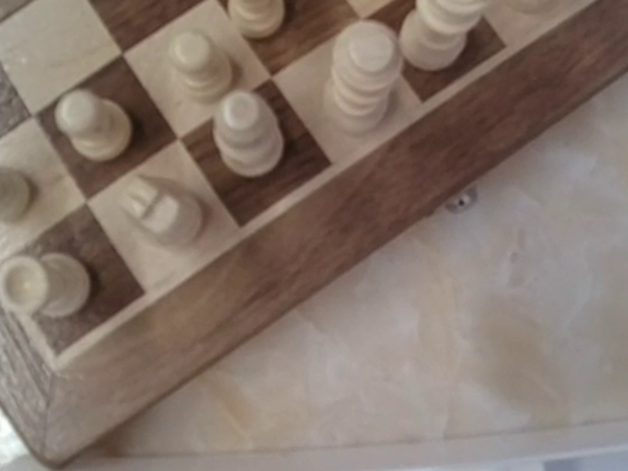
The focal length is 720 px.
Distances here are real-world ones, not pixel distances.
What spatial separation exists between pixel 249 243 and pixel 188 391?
0.177 feet

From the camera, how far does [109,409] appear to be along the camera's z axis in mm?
191

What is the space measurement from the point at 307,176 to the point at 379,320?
52mm

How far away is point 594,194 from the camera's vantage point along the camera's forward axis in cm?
22.2

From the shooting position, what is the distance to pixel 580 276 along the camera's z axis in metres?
0.220

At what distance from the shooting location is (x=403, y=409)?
21.6cm

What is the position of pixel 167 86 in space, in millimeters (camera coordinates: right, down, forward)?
(-41, -41, 196)

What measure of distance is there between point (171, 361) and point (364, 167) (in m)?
0.074

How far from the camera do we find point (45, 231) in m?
0.193

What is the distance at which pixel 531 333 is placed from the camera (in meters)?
0.218

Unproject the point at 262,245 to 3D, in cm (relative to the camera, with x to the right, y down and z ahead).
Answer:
(-1.4, 0.3, 19.4)

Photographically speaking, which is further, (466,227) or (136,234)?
(466,227)

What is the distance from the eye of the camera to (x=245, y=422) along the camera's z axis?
0.706 feet

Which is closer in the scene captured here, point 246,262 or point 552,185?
point 246,262

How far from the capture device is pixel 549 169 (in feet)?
0.729

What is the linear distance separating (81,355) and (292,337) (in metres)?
0.062

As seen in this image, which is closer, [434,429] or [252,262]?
[252,262]

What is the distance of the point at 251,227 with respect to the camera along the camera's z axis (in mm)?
194

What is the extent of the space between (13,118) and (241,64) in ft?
0.218

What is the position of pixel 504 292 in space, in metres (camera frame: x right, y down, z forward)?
(0.059, 0.018, 0.219)
